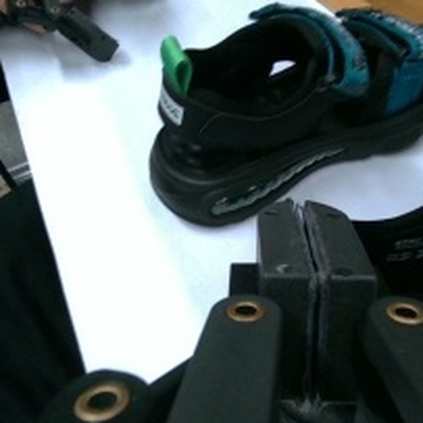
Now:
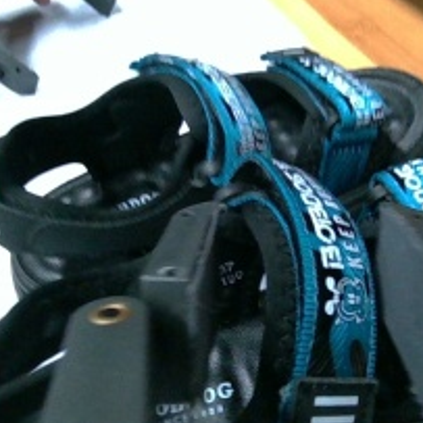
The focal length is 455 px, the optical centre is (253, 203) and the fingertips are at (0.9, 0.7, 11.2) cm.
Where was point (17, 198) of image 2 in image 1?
[201, 95]
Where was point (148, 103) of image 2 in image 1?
[267, 41]
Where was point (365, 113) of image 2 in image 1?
out of view
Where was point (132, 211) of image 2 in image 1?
[274, 110]
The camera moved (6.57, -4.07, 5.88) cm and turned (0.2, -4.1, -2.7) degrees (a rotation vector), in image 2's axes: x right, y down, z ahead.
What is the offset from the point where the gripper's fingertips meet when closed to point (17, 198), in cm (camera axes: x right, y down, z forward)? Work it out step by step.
In image 1: (201, 95)
Lens distortion: small
Without the rotation = (201, 95) rotated by (-0.2, 4.1, 2.7) degrees = (239, 96)
Shift in x = 239 − 17 = 222 px
Pixels from centre = 239 − 253 = -14 px
Depth = (focal length × move right − pixels from centre × move ahead) ÷ shift = (455 × 6.57 − (-14) × 5.88) ÷ 222 = (2989.35 − (-82.32)) ÷ 222 = 3071.67 ÷ 222 = 13.8 cm
Right of the camera = (x − centre x) × depth ÷ focal length = (17 − 253) × 13.8 ÷ 455 = -7.2 cm
Down from the camera = (y − centre y) × depth ÷ focal length = (198 − 203) × 13.8 ÷ 455 = -0.2 cm
From the fingertips = (right, down, depth) − fingertips = (-7.2, -0.2, 13.8) − (0.9, 0.7, 11.2) = (-8.1, -0.9, 2.6) cm
Would the fingertips close on that exact spot? no
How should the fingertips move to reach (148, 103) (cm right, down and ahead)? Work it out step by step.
In image 1: (267, 41)
Lens distortion: small
Without the rotation = (267, 41) rotated by (-0.2, 4.1, 2.7) degrees = (307, 44)
Shift in x = 307 − 148 = 159 px
Pixels from centre = 307 − 253 = 54 px
Depth = (focal length × move right − pixels from centre × move ahead) ÷ shift = (455 × 6.57 − 54 × 5.88) ÷ 159 = (2989.35 − 317.52) ÷ 159 = 2671.83 ÷ 159 = 16.8 cm
Right of the camera = (x − centre x) × depth ÷ focal length = (148 − 253) × 16.8 ÷ 455 = -3.9 cm
Down from the camera = (y − centre y) × depth ÷ focal length = (103 − 203) × 16.8 ÷ 455 = -3.7 cm
From the fingertips = (right, down, depth) − fingertips = (-3.9, -3.7, 16.8) − (0.9, 0.7, 11.2) = (-4.8, -4.4, 5.6) cm
Would the fingertips close on that exact spot? no
